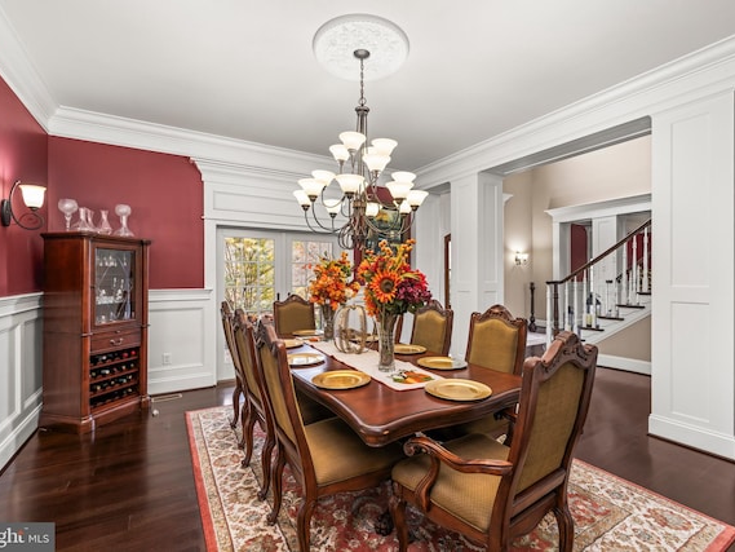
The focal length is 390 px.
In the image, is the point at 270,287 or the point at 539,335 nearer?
the point at 270,287

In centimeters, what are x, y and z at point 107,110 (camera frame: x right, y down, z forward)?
(-238, -152, 364)

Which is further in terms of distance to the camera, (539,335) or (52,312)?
(539,335)

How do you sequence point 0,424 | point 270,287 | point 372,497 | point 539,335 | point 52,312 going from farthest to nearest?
point 539,335
point 270,287
point 52,312
point 0,424
point 372,497

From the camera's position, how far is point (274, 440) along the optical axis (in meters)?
2.10

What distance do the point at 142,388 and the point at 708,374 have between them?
14.9 ft

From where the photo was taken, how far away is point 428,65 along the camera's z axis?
277 cm

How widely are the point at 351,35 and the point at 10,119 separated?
97.9 inches

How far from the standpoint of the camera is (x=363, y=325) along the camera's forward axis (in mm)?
2471

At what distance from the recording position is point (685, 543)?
1751 mm

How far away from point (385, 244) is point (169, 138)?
10.5 feet

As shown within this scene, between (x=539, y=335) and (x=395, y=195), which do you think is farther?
(x=539, y=335)

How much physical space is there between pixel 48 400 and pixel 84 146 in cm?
230

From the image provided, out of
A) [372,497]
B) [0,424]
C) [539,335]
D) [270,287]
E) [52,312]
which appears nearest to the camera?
[372,497]

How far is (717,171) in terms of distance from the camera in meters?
2.56

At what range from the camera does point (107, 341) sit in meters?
3.31

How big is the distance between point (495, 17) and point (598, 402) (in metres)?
3.44

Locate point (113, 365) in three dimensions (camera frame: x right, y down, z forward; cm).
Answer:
(-223, 78, 347)

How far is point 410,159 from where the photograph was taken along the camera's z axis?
497 centimetres

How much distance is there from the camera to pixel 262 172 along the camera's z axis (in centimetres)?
465

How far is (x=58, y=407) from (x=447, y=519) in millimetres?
3256

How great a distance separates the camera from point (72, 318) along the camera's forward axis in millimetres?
3130

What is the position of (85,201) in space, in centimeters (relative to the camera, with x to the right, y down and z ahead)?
(-268, -72, 379)
